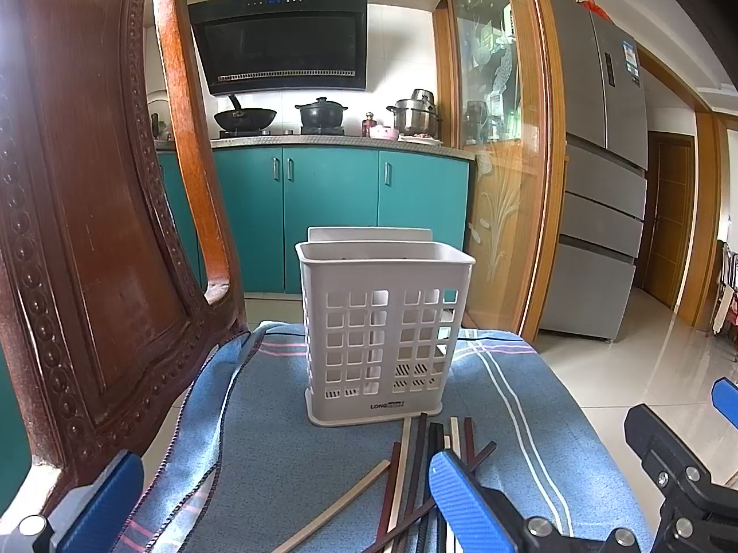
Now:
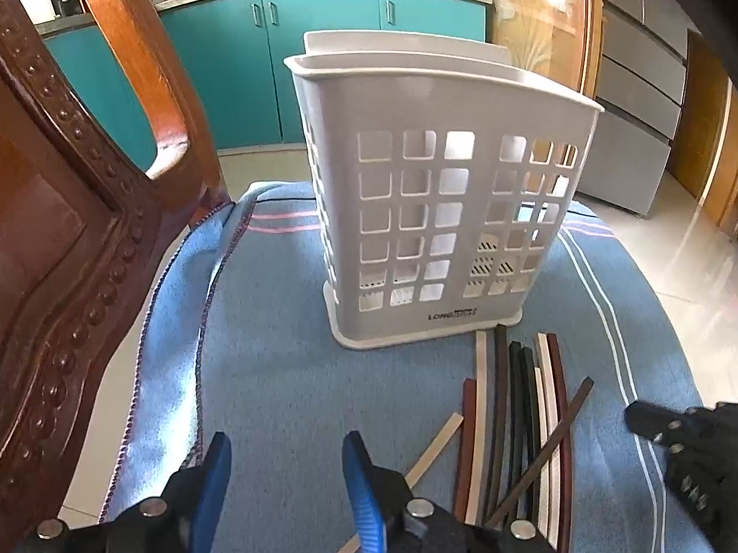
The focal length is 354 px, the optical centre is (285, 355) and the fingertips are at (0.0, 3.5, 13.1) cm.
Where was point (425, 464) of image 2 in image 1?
[362, 486]
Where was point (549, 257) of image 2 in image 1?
[467, 371]
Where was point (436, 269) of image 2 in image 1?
[373, 372]
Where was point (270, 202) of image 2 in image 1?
[275, 335]
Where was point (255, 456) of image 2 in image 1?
[253, 475]
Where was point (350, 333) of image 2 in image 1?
[320, 416]
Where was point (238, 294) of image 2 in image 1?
[250, 387]
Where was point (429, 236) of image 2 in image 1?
[366, 350]
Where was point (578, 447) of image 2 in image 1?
[480, 482]
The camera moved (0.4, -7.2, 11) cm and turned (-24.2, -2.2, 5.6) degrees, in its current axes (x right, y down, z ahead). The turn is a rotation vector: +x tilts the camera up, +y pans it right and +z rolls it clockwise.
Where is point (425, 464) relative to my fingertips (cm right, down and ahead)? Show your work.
Match in image 1: (362, 486)
Lens distortion: significant, but it mostly cancels in the depth
Corrected for the turn = (362, 486) rotated by (24.2, 2.2, -5.6) degrees = (376, 323)
Disparity in y = 323 - 464 = -141 px
Pixels from centre = 323 - 355 = -32 px
Depth = (focal length * move down - pixels from centre * move ahead) / disparity = (354 * (-7.2) - (-32) * 11) / (-141) = (-2548.8 - (-352)) / (-141) = -2196.8 / (-141) = 15.6 cm
Right of the camera: about 6.8 cm
Down from the camera: about 5.3 cm
From the fingertips = (right, down, depth) - fingertips = (6.8, 5.3, 15.6) - (0.0, 3.5, 13.1) = (6.8, 1.8, 2.5) cm
Is that point where the fingertips would close? no
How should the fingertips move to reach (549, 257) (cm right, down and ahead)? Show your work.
Match in image 1: (467, 371)
Lens distortion: too large to triangulate
Depth: about 22.0 cm
Right of the camera: about 21.6 cm
Down from the camera: about -8.0 cm
From the fingertips = (right, down, depth) - fingertips = (21.6, -8.0, 22.0) - (0.0, 3.5, 13.1) = (21.6, -11.5, 8.9) cm
Is that point where the fingertips would close? no
